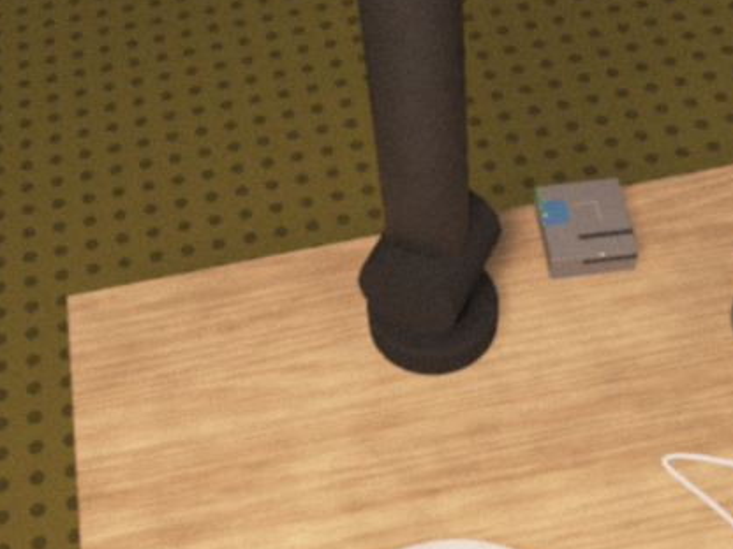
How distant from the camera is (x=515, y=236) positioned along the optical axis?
3.361ft

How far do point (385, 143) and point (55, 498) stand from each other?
1.301 meters

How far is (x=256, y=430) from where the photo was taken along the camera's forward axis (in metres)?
0.928

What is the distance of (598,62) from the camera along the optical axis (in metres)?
2.375

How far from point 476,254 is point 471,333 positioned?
0.078 metres

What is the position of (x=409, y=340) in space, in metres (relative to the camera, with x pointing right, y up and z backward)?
(0.034, -0.052, -0.927)

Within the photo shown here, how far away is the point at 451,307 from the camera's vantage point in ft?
2.818

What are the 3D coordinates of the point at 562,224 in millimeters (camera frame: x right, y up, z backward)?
(165, 42, -994)

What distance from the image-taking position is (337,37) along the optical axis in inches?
97.45

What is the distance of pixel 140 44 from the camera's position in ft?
8.230

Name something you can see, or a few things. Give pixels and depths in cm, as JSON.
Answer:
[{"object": "box", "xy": [585, 229], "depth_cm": 98.9}]

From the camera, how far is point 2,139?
7.779 feet

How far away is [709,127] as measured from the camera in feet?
7.385
